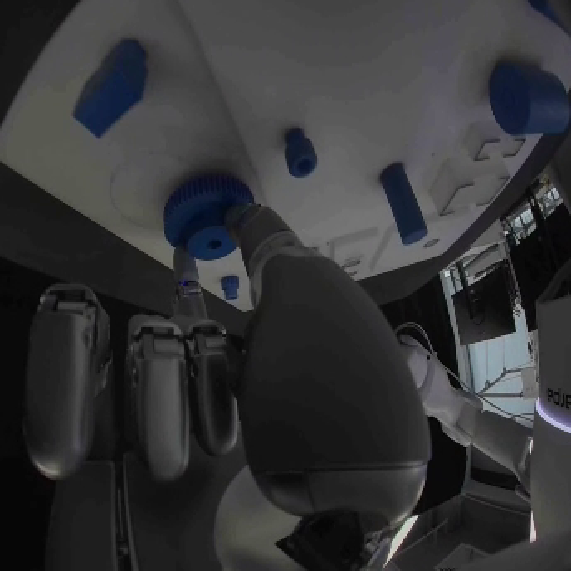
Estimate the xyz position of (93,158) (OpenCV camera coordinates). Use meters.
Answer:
(-0.092, -0.054, 0.077)

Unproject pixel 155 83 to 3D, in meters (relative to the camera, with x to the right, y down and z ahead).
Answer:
(-0.048, -0.066, 0.064)

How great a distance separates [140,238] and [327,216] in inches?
5.59

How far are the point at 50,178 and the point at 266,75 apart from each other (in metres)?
0.119

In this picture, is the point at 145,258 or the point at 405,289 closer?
the point at 145,258

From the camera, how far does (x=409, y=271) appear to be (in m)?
0.428

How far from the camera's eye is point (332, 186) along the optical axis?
5.15 inches

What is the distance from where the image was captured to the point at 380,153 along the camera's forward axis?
0.373 feet

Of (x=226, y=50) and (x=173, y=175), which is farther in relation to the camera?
(x=173, y=175)

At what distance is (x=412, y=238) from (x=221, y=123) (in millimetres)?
113

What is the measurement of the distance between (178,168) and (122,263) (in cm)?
12.0

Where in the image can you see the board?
(342, 15)

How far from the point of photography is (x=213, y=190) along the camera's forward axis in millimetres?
114

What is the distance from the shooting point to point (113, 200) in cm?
10.4

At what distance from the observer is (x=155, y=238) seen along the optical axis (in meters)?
0.151

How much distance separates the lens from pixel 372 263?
31.1cm

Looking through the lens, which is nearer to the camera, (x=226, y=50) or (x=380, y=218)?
(x=226, y=50)

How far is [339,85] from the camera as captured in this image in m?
0.076
